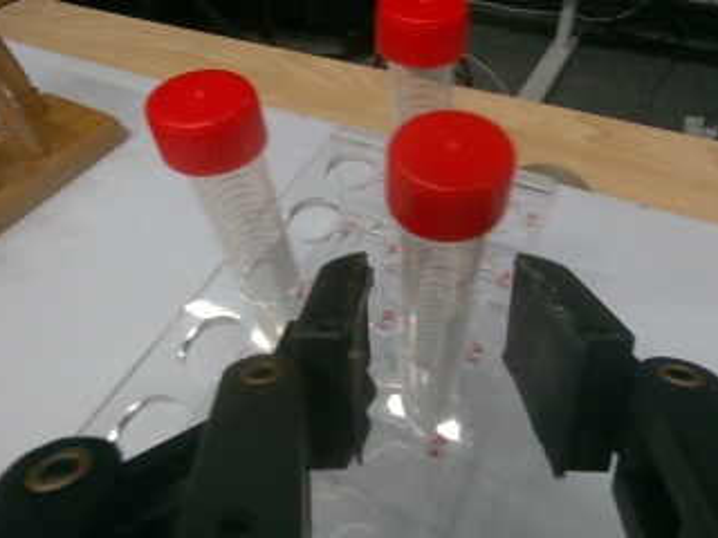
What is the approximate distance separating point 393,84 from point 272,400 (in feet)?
0.29

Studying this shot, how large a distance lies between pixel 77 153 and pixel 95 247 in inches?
2.66

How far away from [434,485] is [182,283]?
0.551ft

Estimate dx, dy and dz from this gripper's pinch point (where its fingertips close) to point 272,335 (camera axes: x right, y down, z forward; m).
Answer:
(-0.039, 0.011, 0.017)

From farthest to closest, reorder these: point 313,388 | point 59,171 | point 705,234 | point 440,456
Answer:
point 59,171
point 705,234
point 440,456
point 313,388

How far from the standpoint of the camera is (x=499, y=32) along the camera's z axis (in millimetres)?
1567

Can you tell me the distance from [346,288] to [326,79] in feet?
1.04

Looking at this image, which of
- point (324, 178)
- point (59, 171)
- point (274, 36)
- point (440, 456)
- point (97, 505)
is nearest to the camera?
point (97, 505)

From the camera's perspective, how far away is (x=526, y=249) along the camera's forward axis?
5.33 inches

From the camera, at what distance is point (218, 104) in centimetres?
9.0

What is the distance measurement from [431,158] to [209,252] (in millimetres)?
188

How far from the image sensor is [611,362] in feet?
0.23

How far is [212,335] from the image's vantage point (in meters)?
0.13

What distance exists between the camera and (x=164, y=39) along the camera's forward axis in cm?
43.2

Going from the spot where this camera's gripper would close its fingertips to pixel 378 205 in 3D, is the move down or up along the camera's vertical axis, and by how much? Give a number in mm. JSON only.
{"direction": "up", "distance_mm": 26}

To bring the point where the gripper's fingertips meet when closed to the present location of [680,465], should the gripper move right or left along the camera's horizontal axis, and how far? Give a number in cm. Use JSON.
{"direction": "right", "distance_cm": 1.9}

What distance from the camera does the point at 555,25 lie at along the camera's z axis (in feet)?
5.13

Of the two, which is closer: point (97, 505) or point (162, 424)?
point (97, 505)

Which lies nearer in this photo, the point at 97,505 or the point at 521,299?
the point at 97,505

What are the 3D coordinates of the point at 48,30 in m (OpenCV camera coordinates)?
(-0.281, -0.217, 0.460)

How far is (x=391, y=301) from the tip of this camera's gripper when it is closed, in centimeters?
1.0

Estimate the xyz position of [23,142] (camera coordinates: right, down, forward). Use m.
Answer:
(-0.175, -0.067, 0.267)

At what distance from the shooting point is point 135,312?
224mm

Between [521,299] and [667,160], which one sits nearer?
[521,299]

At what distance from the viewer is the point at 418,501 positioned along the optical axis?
3.84 inches

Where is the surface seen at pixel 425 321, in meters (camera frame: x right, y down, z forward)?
(0.014, 0.011, 0.101)

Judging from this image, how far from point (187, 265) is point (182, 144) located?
15.9 centimetres
